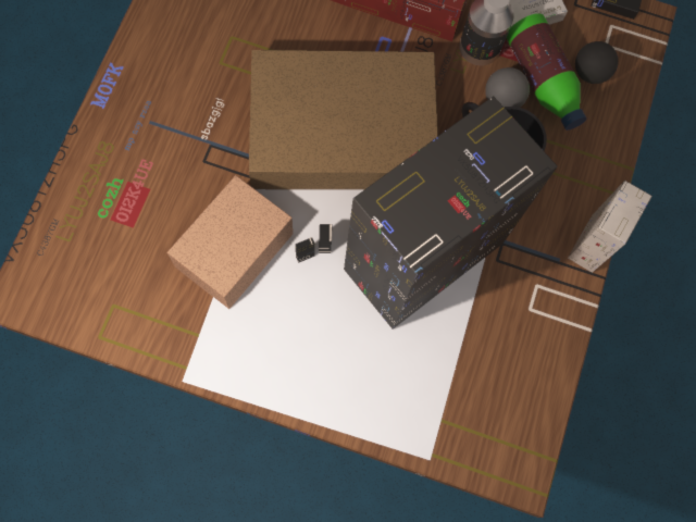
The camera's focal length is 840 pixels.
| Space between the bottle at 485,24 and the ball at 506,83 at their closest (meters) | 0.03 |
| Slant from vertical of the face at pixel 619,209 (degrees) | 90 |
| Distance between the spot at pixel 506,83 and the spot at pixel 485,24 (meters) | 0.08 |
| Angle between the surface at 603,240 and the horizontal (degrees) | 90 |
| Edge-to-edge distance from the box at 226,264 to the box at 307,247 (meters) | 0.02 |
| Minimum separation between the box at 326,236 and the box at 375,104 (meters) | 0.06 |
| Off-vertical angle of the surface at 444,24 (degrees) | 0 |
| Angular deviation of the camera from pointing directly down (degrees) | 17 |
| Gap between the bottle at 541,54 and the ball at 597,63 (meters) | 0.01 |
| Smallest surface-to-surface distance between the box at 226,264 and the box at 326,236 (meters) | 0.03 |
